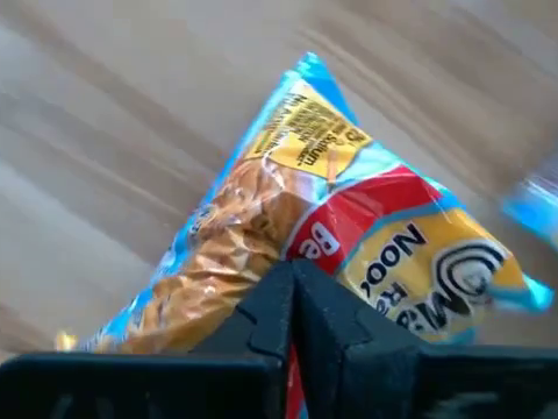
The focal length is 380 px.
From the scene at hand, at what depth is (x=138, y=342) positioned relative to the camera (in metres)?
0.092

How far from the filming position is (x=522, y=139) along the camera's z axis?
0.521ft

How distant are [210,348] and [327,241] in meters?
0.049

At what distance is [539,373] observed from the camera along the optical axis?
37mm

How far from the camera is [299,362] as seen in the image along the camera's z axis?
8.7 cm

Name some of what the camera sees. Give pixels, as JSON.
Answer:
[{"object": "red band", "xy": [310, 247]}]

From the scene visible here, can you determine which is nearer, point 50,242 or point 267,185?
point 267,185

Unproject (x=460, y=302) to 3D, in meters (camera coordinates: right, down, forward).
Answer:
(0.047, 0.024, 0.101)

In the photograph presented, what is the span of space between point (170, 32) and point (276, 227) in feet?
0.290

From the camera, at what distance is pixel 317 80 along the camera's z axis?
5.09 inches

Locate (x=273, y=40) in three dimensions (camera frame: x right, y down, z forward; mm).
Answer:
(-2, -64, 144)

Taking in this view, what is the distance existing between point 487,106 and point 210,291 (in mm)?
133

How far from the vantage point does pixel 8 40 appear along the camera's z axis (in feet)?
0.419

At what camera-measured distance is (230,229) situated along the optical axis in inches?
3.97

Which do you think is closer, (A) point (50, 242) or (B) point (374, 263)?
(B) point (374, 263)

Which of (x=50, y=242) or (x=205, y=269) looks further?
(x=50, y=242)

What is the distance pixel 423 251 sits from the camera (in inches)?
3.99

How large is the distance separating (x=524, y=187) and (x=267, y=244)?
11.7 cm
